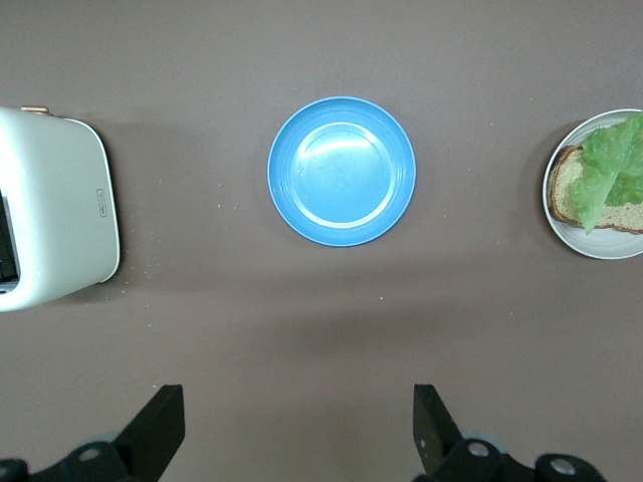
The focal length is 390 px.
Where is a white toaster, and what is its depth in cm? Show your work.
Location: (58, 228)
Endpoints: (59, 118), (59, 296)
Apparent size = 296 - 118 = 178 px
Actual size ~ 21.7 cm
Depth = focal length * actual size / apparent size = 390 * 21.7 / 178 = 47.5 cm
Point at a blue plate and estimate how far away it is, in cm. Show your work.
Location: (343, 160)
Endpoints: (289, 223), (394, 118)
Apparent size = sqrt((394 - 289)**2 + (223 - 118)**2) = 148 px
Actual size ~ 19.9 cm
Depth = focal length * actual size / apparent size = 390 * 19.9 / 148 = 52.4 cm
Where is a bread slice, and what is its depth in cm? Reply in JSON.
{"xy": [624, 218], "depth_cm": 52.9}
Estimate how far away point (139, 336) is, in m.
0.596
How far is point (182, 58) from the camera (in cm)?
52.8
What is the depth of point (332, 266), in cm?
57.0
